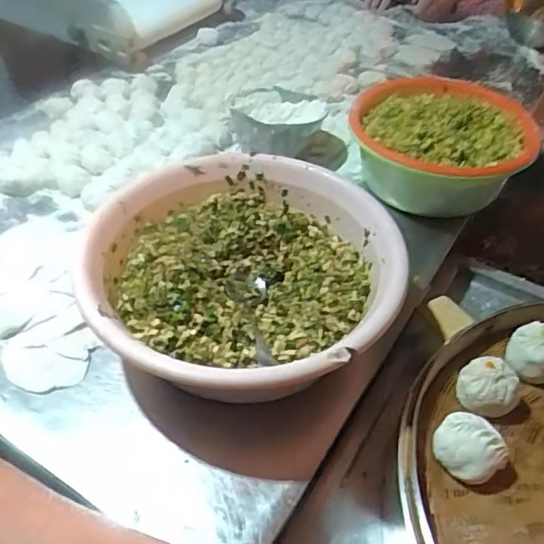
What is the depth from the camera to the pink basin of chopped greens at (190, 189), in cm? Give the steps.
Edge pixels: (72, 278), (409, 278)
True span parallel to the image plane ≈ 39.0 cm
Span in pixels = 409 - 72 = 337 px
Focal length ≈ 550 px
Distance = focal length * true span / span in pixels = 550 * 39.0 / 337 = 63.6 cm
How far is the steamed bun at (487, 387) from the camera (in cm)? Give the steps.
Edge pixels: (455, 387), (519, 387)
True span parallel to the image plane ≈ 6.9 cm
Span in pixels = 519 - 455 = 64 px
Distance = focal length * true span / span in pixels = 550 * 6.9 / 64 = 59.3 cm
